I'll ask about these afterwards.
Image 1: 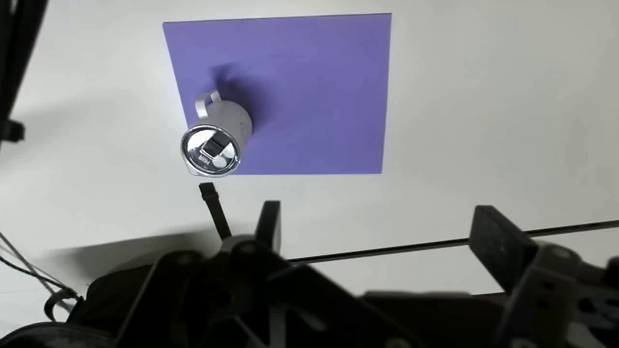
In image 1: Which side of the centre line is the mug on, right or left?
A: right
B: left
B

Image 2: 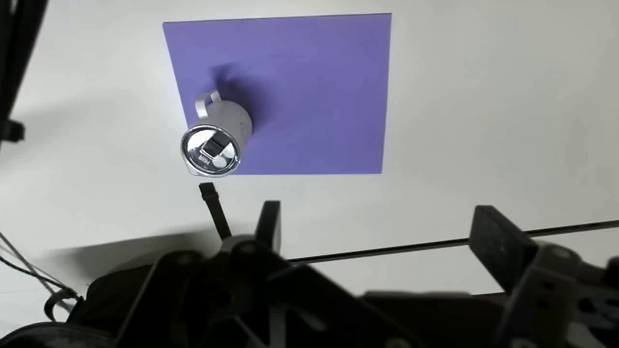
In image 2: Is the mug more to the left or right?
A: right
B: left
B

